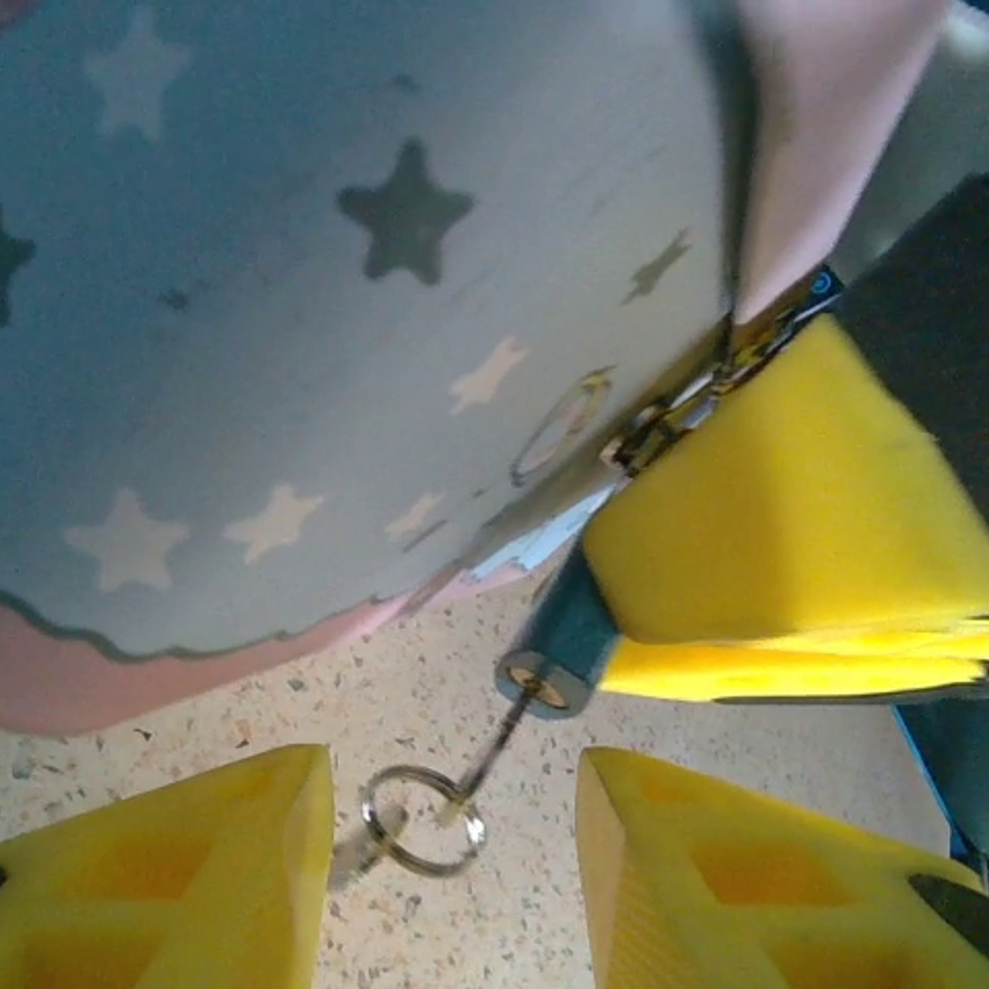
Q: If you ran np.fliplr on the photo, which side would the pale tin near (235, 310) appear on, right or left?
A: right
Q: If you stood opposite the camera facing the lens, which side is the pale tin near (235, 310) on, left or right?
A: right
